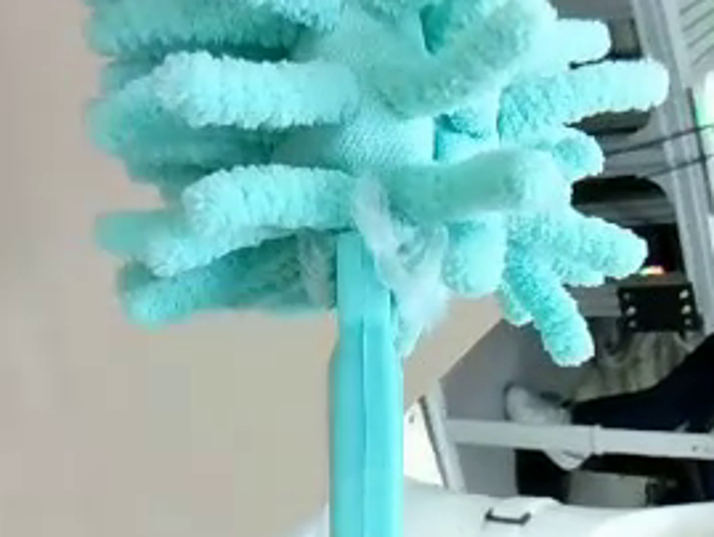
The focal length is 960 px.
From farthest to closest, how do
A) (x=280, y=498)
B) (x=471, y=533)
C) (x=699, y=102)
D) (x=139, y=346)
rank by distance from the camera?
(x=699, y=102) > (x=471, y=533) > (x=280, y=498) > (x=139, y=346)

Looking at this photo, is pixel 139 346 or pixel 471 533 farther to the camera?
pixel 471 533

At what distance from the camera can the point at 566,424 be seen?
219.3cm

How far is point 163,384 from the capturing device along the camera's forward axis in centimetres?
45.4

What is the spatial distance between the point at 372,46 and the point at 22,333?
320 mm

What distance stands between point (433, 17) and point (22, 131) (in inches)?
12.72

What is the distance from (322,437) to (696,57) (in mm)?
1292

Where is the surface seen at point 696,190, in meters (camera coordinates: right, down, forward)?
(0.588, -0.144, 1.599)

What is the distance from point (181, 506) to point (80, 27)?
0.236 meters

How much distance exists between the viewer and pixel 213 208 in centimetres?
10.6

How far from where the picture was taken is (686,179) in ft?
5.268

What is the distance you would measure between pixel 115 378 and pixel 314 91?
34.5 cm

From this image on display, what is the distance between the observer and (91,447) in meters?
0.419

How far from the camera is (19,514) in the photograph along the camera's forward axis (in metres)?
0.387

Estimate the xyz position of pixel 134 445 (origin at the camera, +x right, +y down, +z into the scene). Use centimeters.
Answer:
(-10.5, 8.2, 43.9)

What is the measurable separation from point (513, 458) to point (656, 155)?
961 mm

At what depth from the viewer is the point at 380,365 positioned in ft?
0.390

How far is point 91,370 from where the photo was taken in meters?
0.421

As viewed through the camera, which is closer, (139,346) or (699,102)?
(139,346)

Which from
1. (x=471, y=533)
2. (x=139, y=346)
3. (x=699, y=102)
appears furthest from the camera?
(x=699, y=102)

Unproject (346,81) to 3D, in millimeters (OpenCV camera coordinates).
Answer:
(-1, -22, 114)

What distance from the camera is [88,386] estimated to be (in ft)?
1.379
